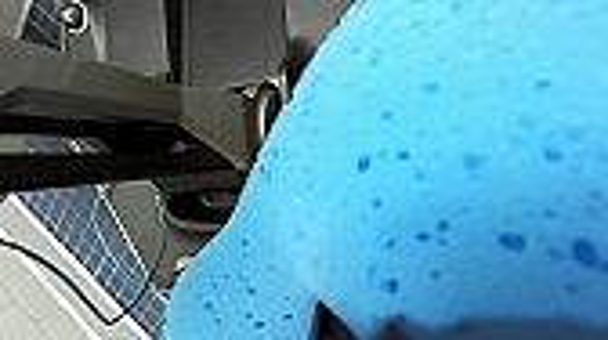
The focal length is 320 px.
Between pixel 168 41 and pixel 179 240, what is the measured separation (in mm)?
298

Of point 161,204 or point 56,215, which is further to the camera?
point 56,215

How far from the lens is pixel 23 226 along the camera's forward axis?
3.323 feet

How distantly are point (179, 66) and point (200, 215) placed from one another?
0.231 meters

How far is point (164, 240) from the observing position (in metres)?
0.478

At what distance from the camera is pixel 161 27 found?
47.2 centimetres

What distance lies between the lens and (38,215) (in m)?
1.062

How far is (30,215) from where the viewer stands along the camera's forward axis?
41.04 inches

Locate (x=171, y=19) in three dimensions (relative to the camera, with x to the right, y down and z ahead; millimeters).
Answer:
(-188, -233, 479)

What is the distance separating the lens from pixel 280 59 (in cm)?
43.9

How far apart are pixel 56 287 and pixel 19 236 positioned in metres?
0.211

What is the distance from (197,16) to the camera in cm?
48.9

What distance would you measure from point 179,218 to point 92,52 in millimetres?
328

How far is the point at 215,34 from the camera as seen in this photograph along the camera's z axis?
1.564 feet

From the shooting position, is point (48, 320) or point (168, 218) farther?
point (48, 320)

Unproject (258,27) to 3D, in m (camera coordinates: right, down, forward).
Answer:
(-0.052, -0.209, 0.452)
